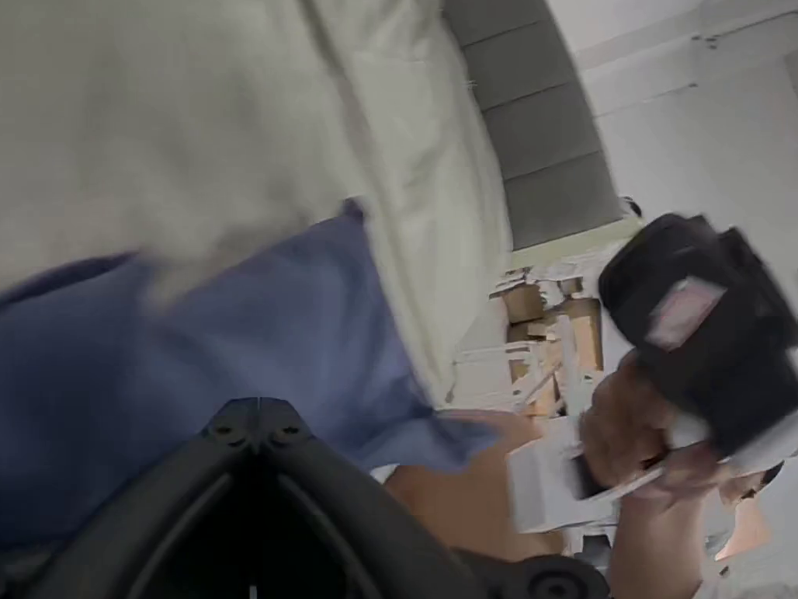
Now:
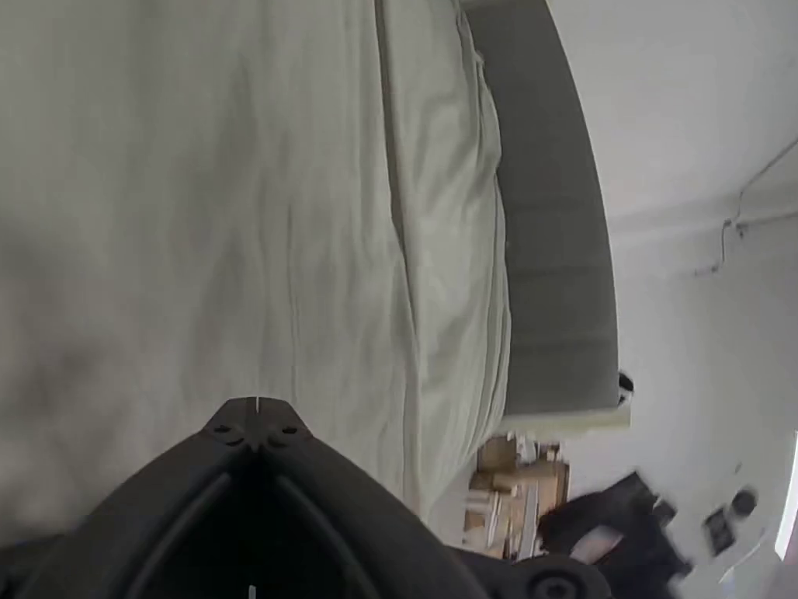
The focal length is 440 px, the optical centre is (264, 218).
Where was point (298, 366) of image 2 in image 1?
[232, 173]
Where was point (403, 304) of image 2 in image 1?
[352, 127]
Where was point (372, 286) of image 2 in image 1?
[306, 106]
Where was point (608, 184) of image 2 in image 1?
[568, 20]
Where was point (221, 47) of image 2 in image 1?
out of view
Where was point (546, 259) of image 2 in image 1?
[513, 90]
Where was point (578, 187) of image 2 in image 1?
[527, 14]
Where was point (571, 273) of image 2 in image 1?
[542, 98]
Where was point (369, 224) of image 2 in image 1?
[288, 50]
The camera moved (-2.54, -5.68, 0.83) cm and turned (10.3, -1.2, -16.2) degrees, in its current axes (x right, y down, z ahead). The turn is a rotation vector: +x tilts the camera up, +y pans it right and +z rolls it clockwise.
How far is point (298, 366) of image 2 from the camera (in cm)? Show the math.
In image 1: (232, 173)
Lens distortion: small
Without the rotation = (232, 173) rotated by (-10.3, 1.2, 16.2) degrees = (244, 245)
Parallax in y = 245 - 366 = -121 px
Pixels from centre = 245 - 218 = 27 px
Depth = (focal length × move down - pixels from centre × move ahead) / parallax = (440 × (-5.68) - 27 × 0.83) / (-121) = (-2499.2 - 22.41) / (-121) = -2521.61 / (-121) = 20.8 cm
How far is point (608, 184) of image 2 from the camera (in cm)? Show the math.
In image 1: (568, 20)
Lens distortion: too large to triangulate
Depth by eye ≈ 264.3 cm
